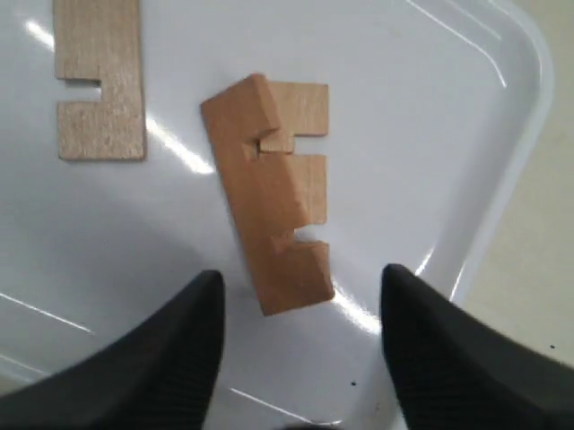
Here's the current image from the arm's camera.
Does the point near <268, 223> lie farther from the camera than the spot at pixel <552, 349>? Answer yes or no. no
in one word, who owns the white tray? unknown
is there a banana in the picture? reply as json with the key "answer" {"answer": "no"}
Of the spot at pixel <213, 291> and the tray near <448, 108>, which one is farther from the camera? the tray near <448, 108>
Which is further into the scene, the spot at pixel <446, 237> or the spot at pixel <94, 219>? the spot at pixel <446, 237>
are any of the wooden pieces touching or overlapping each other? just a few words yes, two of them overlap
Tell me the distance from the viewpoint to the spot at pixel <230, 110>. 15.0 centimeters
